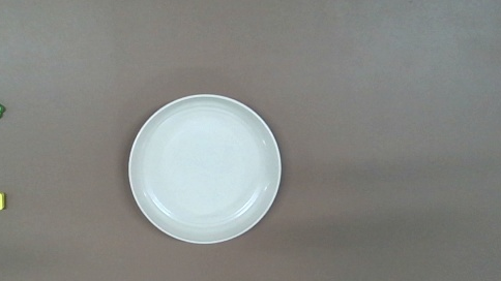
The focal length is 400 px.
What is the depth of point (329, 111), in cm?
53.0
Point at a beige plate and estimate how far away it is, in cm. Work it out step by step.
Location: (206, 167)
Edge pixels: (128, 168), (281, 168)
Span in the image = 281 − 128 = 153 px
Real span ≈ 19.9 cm
Depth = focal length × real span / span in the image = 400 × 19.9 / 153 = 52.0 cm
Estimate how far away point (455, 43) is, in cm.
51.2
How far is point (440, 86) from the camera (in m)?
0.52
